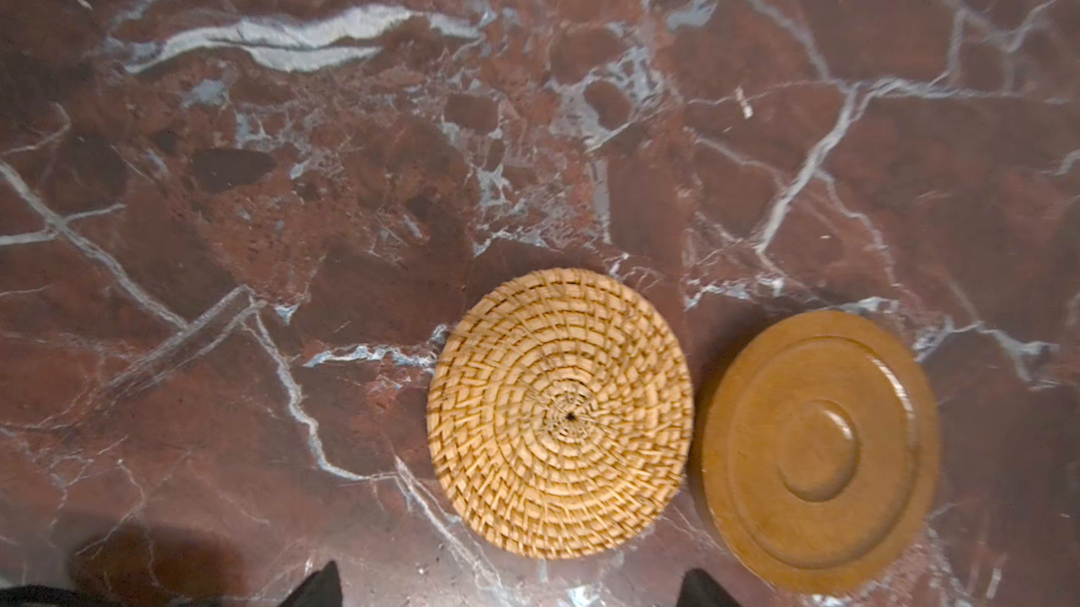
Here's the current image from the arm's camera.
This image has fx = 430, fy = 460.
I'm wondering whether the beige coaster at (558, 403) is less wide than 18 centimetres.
yes
